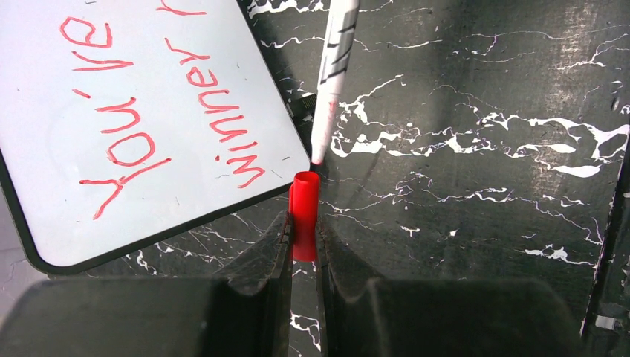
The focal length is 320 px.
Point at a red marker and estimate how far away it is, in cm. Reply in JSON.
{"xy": [304, 187], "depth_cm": 13.2}
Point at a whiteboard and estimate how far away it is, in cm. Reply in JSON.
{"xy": [147, 139], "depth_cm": 23.2}
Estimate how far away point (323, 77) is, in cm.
11.8
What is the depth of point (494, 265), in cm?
25.5
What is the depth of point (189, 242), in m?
0.392
